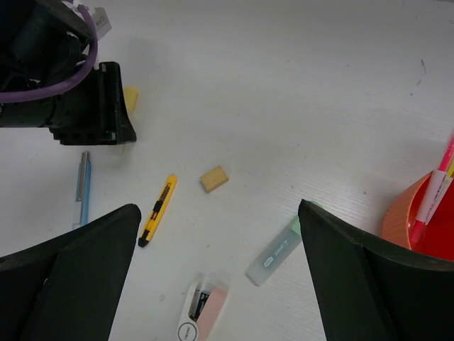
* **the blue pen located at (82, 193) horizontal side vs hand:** left
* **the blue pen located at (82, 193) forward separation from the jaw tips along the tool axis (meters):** 0.156
